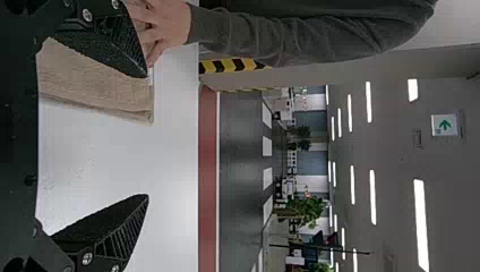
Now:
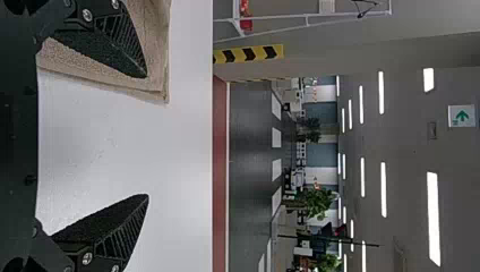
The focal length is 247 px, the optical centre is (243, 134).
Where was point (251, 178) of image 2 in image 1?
[242, 187]
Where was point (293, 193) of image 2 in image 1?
[284, 201]
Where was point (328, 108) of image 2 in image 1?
[318, 116]
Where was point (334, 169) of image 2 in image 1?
[325, 177]
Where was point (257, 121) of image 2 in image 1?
[248, 130]
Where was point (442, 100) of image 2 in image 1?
[425, 109]
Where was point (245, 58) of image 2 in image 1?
[234, 68]
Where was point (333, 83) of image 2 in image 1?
[322, 92]
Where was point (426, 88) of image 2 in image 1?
[410, 98]
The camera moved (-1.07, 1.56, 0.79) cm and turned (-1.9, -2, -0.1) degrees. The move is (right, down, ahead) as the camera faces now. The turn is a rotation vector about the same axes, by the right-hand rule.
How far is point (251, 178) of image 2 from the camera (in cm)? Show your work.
Match in image 1: (242, 187)
Lens distortion: small
Corrected for the turn = (242, 187) rotated by (1.9, 2, 0.1) degrees = (251, 179)
Shift in y = 179 − 178 = 1 px, too small to triangulate
Estimated depth ≈ 440.7 cm
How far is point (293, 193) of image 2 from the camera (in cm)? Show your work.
Match in image 1: (284, 201)
Lens distortion: small
Corrected for the turn = (284, 201) rotated by (1.9, 2, 0.1) degrees = (292, 193)
Shift in x = 292 − 293 = -1 px, too small to triangulate
Estimated depth ≈ 898.8 cm
